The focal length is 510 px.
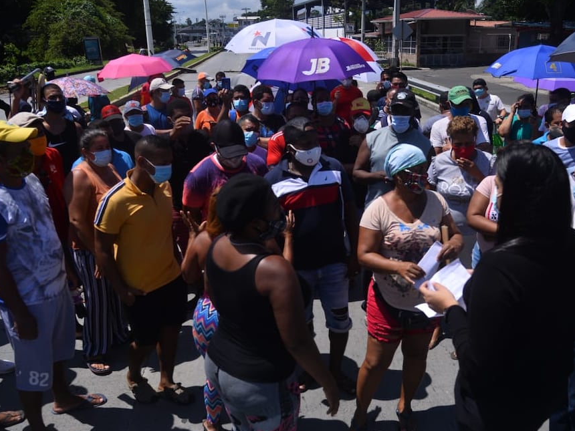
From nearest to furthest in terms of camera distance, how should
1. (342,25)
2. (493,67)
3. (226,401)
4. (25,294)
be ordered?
1. (226,401)
2. (25,294)
3. (493,67)
4. (342,25)

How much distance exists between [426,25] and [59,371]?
41467mm

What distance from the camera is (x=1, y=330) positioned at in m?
4.90

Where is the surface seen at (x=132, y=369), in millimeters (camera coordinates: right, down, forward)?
(-1117, 1111, 3779)

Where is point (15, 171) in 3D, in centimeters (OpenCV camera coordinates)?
(-153, -25, 300)

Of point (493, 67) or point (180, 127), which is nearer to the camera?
point (180, 127)

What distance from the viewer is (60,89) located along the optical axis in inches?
222

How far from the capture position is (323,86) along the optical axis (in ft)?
24.7

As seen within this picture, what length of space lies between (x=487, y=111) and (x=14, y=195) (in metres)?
6.36

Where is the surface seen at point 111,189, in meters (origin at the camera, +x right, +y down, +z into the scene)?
(-1.11, -0.17, 3.35)

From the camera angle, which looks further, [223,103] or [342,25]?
[342,25]

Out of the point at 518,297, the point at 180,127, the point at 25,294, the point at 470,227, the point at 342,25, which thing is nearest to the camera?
the point at 518,297

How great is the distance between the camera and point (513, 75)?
737cm

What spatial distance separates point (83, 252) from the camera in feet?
13.4

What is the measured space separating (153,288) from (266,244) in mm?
1451

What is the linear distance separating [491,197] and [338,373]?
66.3 inches

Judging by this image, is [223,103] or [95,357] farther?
[223,103]

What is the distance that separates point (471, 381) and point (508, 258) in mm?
555

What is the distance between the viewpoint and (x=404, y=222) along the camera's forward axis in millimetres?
2972

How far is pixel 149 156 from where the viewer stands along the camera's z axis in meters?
3.30

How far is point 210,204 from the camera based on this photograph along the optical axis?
2.55m

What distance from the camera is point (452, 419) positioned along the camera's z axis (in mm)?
3433

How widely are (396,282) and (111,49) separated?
42002 mm
